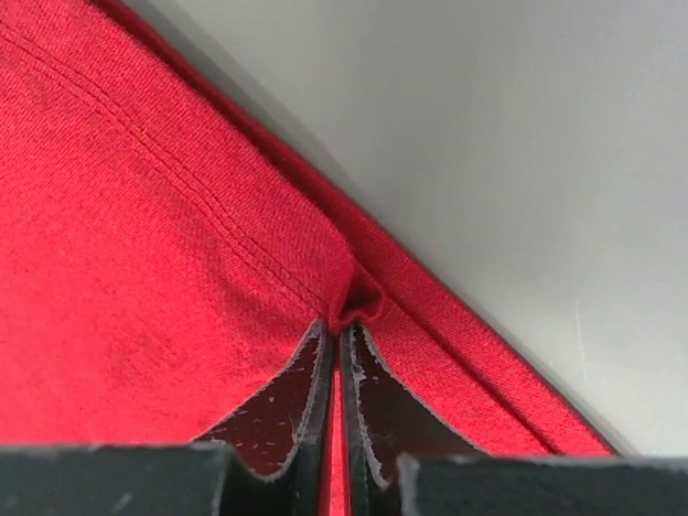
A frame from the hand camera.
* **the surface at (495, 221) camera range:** 12.8 centimeters.
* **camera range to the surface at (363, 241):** 13.9 centimeters.
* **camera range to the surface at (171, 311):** 16.3 centimeters.
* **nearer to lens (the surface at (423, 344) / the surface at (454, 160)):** The surface at (454, 160).
